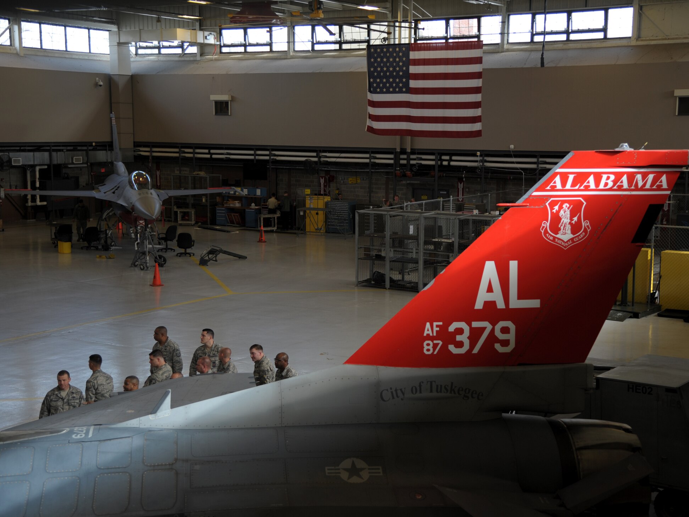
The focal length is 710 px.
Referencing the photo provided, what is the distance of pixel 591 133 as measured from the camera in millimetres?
28202

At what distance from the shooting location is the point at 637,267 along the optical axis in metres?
18.9

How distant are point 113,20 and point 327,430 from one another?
3857 centimetres

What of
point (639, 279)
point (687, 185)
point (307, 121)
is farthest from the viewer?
point (307, 121)

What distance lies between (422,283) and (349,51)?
1827 centimetres

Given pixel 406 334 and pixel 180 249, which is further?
pixel 180 249

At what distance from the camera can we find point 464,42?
24069mm

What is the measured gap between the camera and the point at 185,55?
131 ft

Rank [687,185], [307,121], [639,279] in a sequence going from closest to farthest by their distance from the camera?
[639,279] → [687,185] → [307,121]

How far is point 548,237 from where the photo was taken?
5.91m

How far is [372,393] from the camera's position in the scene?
604cm

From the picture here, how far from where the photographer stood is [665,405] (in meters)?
8.16

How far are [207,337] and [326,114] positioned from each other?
24.6m

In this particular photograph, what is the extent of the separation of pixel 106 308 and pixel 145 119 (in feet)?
75.5

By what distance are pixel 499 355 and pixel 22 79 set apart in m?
35.0

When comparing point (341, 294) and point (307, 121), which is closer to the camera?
point (341, 294)

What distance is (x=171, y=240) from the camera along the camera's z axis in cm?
2840

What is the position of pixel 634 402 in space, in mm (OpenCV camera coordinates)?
(3389, 1679, 8325)

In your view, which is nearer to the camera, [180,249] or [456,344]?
[456,344]

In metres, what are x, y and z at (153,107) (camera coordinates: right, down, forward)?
(-10.50, -8.29, 39.20)

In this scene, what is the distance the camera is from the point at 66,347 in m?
15.5

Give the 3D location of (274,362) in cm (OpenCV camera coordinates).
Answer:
(-130, 193, 1320)

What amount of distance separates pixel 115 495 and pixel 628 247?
459 centimetres
